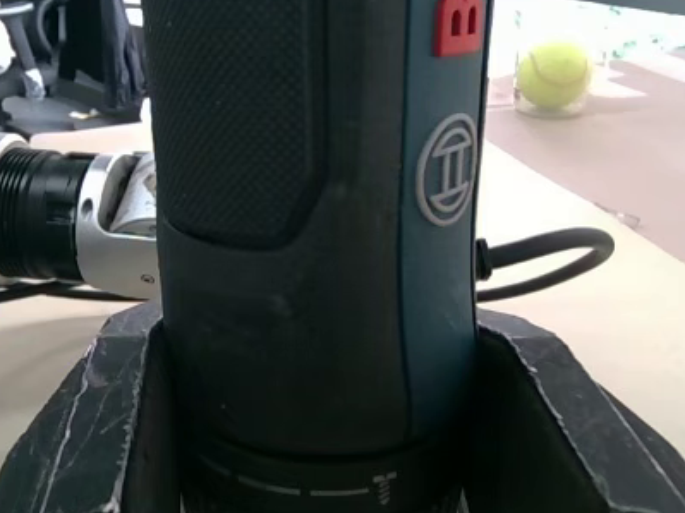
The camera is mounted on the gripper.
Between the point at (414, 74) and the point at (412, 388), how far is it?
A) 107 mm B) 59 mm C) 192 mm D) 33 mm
D

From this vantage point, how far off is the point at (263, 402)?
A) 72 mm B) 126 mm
A

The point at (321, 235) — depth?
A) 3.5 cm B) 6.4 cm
B

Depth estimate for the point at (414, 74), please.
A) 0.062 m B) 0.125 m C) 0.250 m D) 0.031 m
A

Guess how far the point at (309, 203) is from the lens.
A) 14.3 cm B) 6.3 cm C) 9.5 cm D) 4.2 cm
B

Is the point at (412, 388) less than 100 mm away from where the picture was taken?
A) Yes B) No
A

